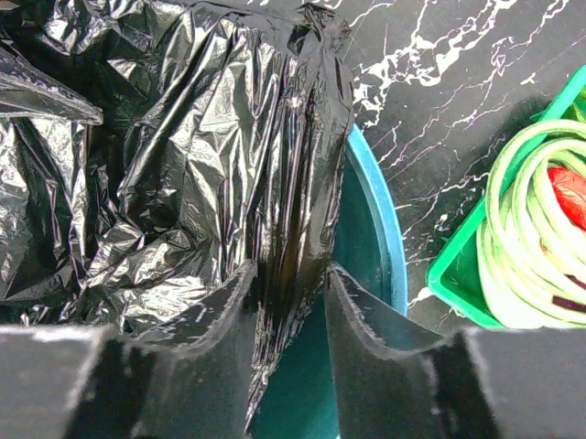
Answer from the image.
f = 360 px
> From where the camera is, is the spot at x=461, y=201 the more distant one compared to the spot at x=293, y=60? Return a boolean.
True
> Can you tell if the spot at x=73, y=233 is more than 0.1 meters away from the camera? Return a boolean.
True
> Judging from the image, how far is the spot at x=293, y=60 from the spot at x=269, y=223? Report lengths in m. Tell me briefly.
0.06 meters or so.
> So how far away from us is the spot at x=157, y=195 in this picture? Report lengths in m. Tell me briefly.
The depth is 0.18 meters.
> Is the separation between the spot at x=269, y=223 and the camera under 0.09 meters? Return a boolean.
False
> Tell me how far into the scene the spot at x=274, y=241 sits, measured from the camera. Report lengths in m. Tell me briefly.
0.14 meters or so.
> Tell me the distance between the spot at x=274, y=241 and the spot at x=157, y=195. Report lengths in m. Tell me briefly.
0.08 meters or so.
